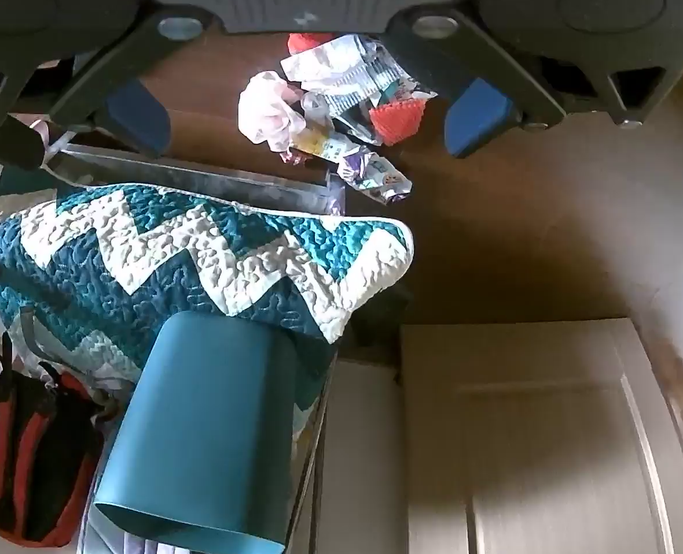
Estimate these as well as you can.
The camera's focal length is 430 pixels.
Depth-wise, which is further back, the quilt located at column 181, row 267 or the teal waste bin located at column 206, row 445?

the quilt

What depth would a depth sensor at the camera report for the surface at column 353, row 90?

26.9 in

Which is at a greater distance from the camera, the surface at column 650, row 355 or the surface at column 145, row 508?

the surface at column 650, row 355

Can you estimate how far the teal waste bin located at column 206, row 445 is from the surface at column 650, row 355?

64.6 in

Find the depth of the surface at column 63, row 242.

20.4 in

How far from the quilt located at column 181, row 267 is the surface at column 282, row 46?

16.8 in

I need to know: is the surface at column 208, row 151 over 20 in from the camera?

yep

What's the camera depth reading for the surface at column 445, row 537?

30.2 in

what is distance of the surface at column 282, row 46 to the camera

26.6 in

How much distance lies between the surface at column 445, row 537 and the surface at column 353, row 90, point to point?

34.8 in

